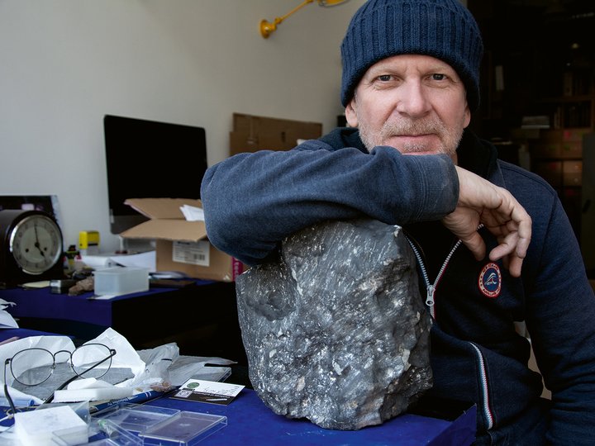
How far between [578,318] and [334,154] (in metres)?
0.56

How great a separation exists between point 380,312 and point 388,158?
195 millimetres

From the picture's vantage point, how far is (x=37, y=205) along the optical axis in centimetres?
228

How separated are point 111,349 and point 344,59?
0.66 m

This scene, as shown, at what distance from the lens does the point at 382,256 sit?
2.28 ft

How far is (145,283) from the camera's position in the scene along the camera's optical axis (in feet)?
6.15

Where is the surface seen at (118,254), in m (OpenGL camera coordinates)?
(-0.71, -0.13, -2.26)

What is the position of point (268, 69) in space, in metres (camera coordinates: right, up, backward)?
(-0.18, 0.94, -3.52)

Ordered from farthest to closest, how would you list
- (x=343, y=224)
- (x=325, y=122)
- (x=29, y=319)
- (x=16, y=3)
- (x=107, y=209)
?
1. (x=325, y=122)
2. (x=107, y=209)
3. (x=16, y=3)
4. (x=29, y=319)
5. (x=343, y=224)

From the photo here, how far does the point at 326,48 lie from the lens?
13.1 ft

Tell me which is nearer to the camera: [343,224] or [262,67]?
[343,224]

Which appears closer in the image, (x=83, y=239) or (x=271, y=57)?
(x=83, y=239)

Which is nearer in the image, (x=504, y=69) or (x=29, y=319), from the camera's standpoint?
(x=29, y=319)

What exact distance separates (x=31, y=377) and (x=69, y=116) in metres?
1.74

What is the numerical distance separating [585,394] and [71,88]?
220 centimetres

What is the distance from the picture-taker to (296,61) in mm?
3738

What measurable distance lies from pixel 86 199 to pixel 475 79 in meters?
1.92

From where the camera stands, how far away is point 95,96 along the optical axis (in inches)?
98.6

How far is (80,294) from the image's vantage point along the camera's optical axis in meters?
1.77

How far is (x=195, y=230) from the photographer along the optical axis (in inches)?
82.4

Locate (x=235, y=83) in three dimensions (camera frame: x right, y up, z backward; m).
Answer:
(-0.36, 0.80, -3.29)

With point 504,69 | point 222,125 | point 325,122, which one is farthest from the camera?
point 504,69

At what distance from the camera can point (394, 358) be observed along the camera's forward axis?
0.72 meters
